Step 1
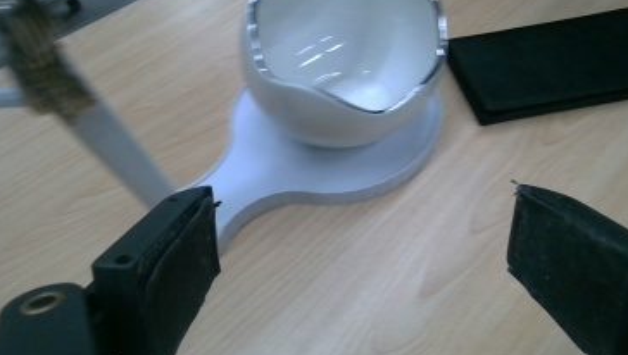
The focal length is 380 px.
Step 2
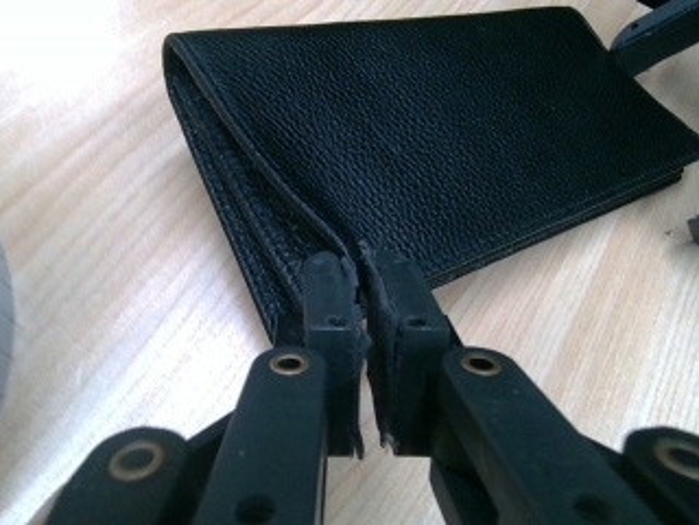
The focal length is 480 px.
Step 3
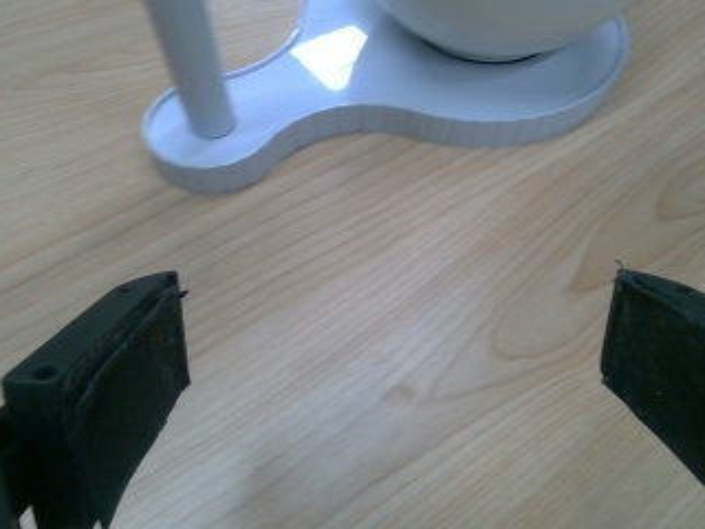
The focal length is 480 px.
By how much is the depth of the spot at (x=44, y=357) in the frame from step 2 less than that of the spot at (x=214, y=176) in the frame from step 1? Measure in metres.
0.154m

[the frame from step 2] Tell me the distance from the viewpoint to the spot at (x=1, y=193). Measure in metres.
0.138m

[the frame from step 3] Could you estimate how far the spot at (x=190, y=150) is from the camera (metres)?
0.193m

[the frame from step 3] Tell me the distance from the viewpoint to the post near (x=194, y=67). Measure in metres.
0.172m

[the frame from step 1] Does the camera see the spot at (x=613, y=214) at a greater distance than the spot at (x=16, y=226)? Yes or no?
No

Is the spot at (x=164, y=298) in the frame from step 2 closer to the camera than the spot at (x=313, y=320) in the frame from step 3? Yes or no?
Yes

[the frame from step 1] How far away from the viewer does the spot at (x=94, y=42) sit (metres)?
0.420m

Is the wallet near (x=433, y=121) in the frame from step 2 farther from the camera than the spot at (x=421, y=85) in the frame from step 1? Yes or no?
No

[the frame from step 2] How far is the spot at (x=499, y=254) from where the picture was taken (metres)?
0.137m

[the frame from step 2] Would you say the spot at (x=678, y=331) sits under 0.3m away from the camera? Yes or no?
Yes

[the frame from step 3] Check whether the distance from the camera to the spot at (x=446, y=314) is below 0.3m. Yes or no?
Yes

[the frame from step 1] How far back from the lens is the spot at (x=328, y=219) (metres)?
0.259m

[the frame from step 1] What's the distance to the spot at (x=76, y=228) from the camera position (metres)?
0.278m

